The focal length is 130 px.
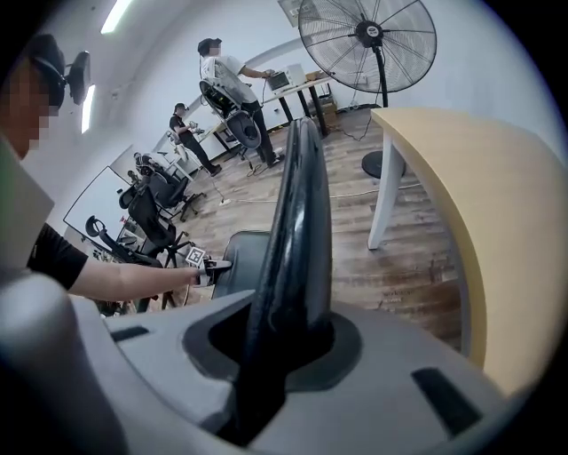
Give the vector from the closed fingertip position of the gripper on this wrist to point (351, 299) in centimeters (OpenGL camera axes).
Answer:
(45.1, -37.5, -57.7)

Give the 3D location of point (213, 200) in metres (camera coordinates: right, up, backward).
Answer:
(-1.048, 0.446, -2.092)

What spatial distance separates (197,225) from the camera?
191.8 cm

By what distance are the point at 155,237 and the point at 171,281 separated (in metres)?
1.297

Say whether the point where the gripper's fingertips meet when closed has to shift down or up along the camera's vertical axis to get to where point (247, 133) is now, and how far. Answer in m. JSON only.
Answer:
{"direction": "up", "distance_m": 1.144}

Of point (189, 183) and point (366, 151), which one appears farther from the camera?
point (189, 183)

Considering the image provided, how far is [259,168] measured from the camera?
6.402ft

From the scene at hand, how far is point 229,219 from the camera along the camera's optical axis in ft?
5.271

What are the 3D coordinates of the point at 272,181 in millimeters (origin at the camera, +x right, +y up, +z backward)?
(-44, 564, -1610)

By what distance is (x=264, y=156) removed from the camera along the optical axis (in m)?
1.698

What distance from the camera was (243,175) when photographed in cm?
206.1

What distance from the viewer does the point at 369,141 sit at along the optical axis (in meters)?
1.270

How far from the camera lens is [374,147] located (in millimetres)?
1192

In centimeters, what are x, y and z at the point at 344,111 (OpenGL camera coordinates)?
(131.6, 222.7, -193.9)

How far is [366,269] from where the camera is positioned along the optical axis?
0.725 m

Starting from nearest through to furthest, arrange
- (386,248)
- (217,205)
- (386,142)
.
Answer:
(386,142)
(386,248)
(217,205)

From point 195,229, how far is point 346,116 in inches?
124.55

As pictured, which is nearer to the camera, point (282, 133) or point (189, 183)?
point (282, 133)

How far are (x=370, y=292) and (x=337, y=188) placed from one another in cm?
88.1

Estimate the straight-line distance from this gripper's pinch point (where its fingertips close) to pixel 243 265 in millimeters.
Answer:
430

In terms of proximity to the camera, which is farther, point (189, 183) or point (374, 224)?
point (189, 183)

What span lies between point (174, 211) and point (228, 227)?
90.21 inches

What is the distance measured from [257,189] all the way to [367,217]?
1267 mm

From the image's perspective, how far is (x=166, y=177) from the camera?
6.525 ft

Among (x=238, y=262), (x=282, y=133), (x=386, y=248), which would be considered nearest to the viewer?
(x=238, y=262)

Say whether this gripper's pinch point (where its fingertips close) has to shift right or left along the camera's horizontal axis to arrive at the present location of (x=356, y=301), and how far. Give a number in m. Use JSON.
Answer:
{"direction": "right", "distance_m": 0.478}

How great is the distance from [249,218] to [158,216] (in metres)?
1.129
